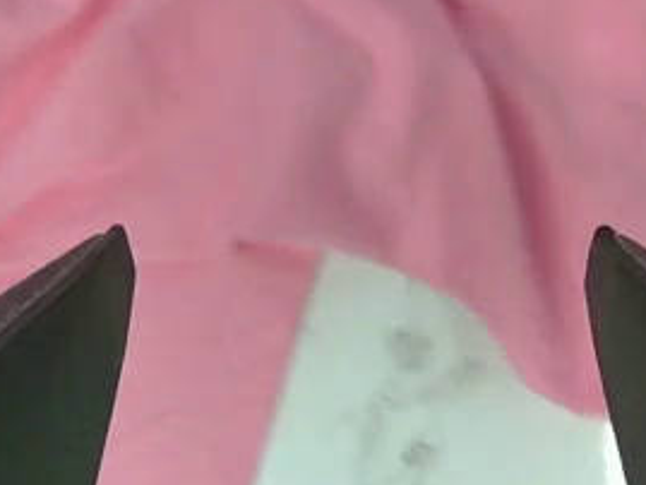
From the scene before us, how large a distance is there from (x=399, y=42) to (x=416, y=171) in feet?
0.128

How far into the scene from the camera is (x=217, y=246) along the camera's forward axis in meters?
0.288

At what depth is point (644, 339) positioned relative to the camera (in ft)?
0.398

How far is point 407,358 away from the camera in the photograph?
281 millimetres

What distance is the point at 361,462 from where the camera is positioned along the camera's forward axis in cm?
28.5

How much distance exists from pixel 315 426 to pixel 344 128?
0.089m

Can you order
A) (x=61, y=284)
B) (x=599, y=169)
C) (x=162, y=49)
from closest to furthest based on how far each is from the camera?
(x=61, y=284), (x=599, y=169), (x=162, y=49)

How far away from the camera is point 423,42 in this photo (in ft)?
0.899

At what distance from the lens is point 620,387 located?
13.5 centimetres

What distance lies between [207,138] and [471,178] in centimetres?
8.1

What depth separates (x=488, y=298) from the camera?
27.5 cm

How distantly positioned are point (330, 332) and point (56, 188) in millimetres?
96

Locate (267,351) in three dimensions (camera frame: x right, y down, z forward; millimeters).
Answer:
(-16, 32, 287)

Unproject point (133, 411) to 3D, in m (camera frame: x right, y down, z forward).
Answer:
(-0.057, 0.050, 0.296)

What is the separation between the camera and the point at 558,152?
10.59 inches

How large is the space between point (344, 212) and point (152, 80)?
7.2 centimetres

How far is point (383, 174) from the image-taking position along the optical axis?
0.912 feet

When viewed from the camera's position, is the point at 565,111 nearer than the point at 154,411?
Yes

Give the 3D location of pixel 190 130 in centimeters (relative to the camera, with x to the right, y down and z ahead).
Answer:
(-4.0, -3.5, 28.8)

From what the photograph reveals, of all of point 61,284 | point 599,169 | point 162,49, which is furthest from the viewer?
point 162,49

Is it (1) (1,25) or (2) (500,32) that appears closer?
(2) (500,32)

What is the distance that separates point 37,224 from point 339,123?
100 mm
